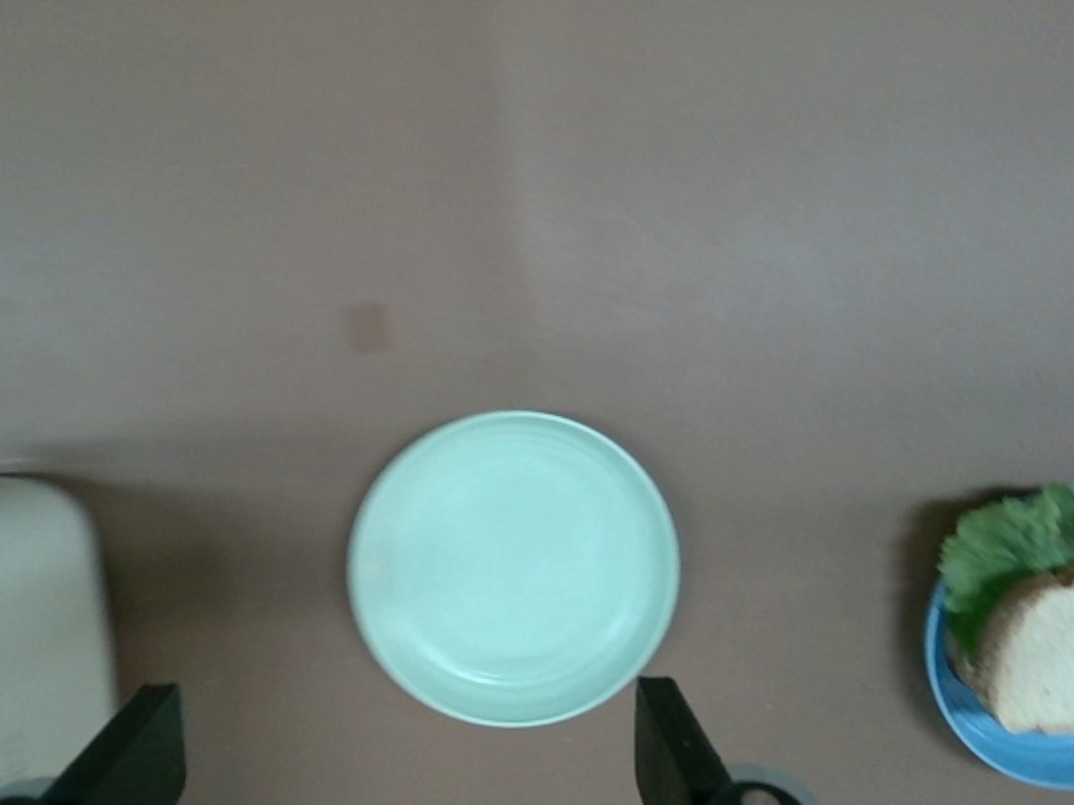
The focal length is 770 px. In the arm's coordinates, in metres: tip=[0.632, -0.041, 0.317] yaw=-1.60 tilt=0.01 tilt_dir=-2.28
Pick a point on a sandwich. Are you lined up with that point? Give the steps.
Sandwich: pixel (1033, 622)
Spot straight below the gripper: (441, 463)
Error right in the picture ~ 0.340 m
Error up in the picture ~ -0.092 m
Picture right, in the arm's axes = (cos(yaw), sin(yaw)) = (cos(-1.60), sin(-1.60)) = (-0.029, -1.000)
Picture up, in the arm's axes = (-sin(yaw), cos(yaw)) = (1.000, -0.029)
Move = error right * picture right + error up * picture up = 0.340 * (-0.029, -1.000) + (-0.092) * (1.000, -0.029) = (-0.102, -0.337) m
Target = tip + move = (0.632, -0.041) + (-0.102, -0.337) = (0.530, -0.378) m
Distance to move = sqrt((-0.102)**2 + (-0.337)**2) = 0.352 m
Lined up (within 0.02 m)? 0.352 >= 0.02, so no
